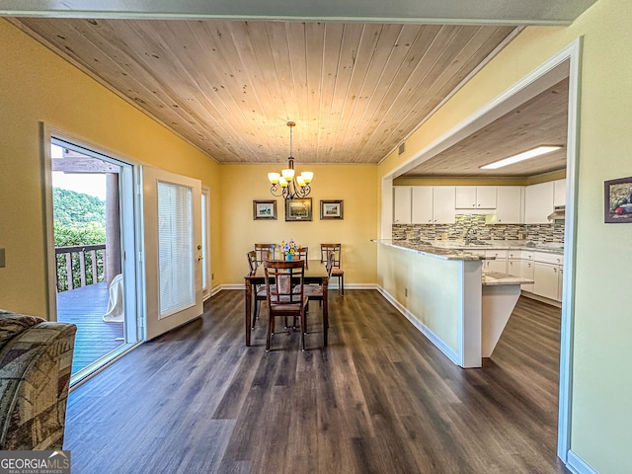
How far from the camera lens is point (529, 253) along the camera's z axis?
4.96 meters

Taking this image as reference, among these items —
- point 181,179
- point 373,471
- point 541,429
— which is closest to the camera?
point 373,471

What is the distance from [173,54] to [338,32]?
4.06 feet

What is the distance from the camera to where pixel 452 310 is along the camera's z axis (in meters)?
2.69

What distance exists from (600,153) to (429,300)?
2240 mm

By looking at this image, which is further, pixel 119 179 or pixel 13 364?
pixel 119 179

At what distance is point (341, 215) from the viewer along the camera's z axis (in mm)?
5668

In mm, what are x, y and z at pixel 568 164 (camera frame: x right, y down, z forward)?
(1366, -393, 1463)

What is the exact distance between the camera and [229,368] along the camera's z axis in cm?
254

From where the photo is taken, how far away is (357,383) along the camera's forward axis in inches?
89.5

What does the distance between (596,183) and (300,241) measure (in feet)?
15.5

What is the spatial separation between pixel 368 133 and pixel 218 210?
11.2ft

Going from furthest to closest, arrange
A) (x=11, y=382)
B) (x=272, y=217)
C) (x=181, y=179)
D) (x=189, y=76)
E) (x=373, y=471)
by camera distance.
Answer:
(x=272, y=217) → (x=181, y=179) → (x=189, y=76) → (x=373, y=471) → (x=11, y=382)

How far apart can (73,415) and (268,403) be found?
1336 millimetres

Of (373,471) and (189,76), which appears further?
(189,76)

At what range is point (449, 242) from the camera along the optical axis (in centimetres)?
592

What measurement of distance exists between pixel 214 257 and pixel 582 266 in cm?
532

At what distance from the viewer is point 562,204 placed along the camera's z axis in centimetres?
491

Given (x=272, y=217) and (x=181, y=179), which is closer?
(x=181, y=179)

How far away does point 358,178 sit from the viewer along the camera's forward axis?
5.70 m

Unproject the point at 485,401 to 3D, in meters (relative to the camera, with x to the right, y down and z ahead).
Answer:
(1.28, 1.24, 2.04)

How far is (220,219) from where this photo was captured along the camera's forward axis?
18.6 ft

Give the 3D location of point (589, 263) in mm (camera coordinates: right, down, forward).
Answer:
(1394, 134, 1380)
